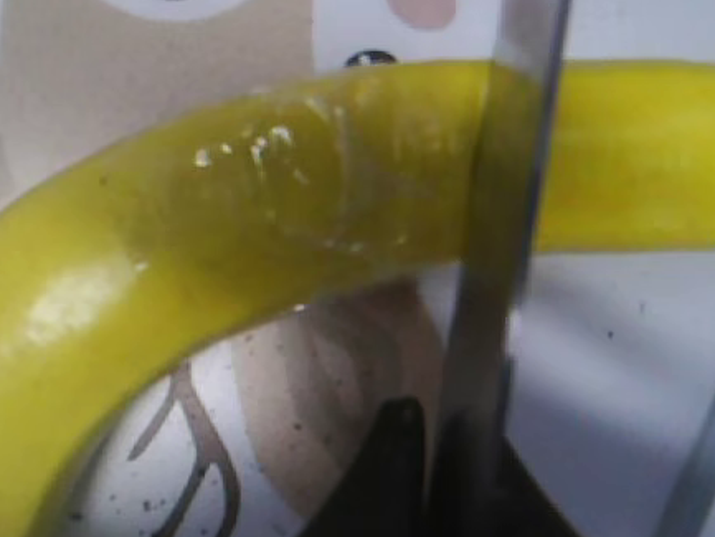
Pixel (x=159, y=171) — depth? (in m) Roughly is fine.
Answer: About 0.11 m.
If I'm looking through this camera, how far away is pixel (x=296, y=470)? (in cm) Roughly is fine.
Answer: About 14 cm.
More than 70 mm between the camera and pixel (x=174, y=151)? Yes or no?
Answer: Yes.
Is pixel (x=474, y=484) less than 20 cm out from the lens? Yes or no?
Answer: Yes.
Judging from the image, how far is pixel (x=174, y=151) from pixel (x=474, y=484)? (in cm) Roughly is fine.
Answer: About 6 cm.
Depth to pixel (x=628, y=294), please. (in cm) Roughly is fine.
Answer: About 15 cm.
